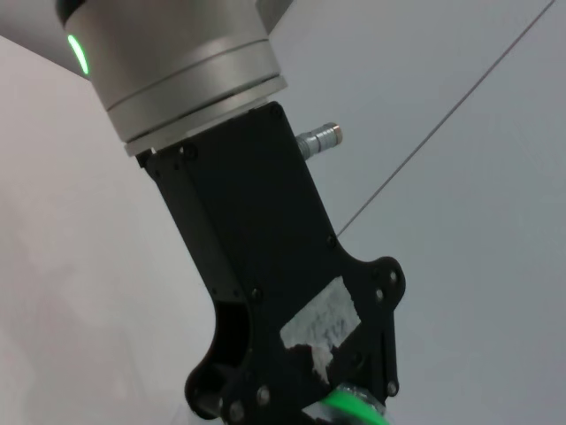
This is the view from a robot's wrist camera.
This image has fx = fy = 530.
| the spot at pixel <66, 265>/the spot at pixel <407, 159> farther from lens | the spot at pixel <407, 159> |
| d(the spot at pixel <66, 265>, the spot at pixel <515, 381>) | 11.5 inches |
| which nearer the spot at pixel <515, 381> or the spot at pixel <332, 50> | the spot at pixel <515, 381> |
| the spot at pixel <341, 344> camera depth | 5.9 inches |
| depth at the spot at pixel <435, 188> | 17.3 inches |
| the spot at pixel <407, 159> ↔ the spot at pixel <226, 81> distance | 14.6 inches |
| the spot at pixel <226, 81> depth | 4.6 inches |
| distance between the spot at pixel <435, 188> and the spot at pixel <341, 344> | 12.3 inches |
